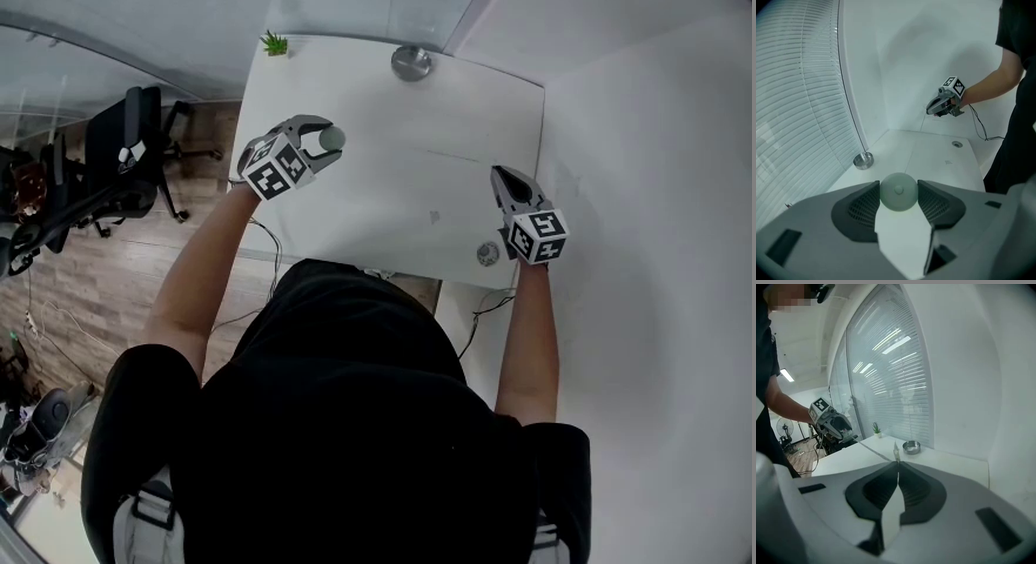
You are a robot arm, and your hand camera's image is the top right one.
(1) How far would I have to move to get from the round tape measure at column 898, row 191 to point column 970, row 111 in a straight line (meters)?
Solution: Roughly 0.569 m in a straight line.
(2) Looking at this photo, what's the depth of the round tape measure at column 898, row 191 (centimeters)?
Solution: Its depth is about 9.0 cm.
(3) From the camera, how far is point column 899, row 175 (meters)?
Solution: Looks like 0.106 m.
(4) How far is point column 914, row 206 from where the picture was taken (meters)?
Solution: Somewhere near 0.218 m.
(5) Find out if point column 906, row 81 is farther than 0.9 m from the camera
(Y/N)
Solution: N.
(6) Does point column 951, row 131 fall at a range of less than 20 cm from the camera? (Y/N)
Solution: N.
